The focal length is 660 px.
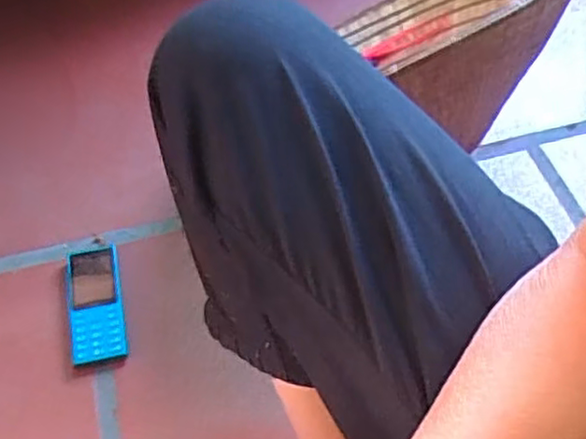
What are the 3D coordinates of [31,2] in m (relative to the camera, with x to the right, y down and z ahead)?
(-0.459, -0.381, 1.141)

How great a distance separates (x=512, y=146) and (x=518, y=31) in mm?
261

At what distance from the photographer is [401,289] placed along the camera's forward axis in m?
0.332

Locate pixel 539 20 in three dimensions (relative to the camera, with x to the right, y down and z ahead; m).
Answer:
(0.200, -0.162, 0.540)

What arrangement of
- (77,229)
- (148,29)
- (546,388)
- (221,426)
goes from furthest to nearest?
1. (148,29)
2. (77,229)
3. (221,426)
4. (546,388)

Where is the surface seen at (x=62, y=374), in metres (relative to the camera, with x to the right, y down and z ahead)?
(-0.215, 0.144, 0.606)

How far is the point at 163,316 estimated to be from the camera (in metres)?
0.639

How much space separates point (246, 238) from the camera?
0.326 meters

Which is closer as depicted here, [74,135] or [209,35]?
[209,35]

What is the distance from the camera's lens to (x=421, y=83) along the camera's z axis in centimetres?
52.7

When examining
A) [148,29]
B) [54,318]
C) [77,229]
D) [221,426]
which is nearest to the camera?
[221,426]

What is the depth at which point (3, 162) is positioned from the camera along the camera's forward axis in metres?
0.800

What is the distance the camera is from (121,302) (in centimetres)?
65.0

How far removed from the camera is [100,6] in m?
1.109

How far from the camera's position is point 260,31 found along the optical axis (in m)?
0.327

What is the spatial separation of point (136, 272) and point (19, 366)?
0.141 meters

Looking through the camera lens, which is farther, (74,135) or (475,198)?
(74,135)

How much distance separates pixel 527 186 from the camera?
74.4 cm

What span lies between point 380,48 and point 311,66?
0.546m

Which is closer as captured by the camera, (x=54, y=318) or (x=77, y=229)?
(x=54, y=318)

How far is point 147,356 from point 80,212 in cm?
22.3

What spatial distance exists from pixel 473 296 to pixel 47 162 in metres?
0.620

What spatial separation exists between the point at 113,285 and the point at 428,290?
1.346 ft
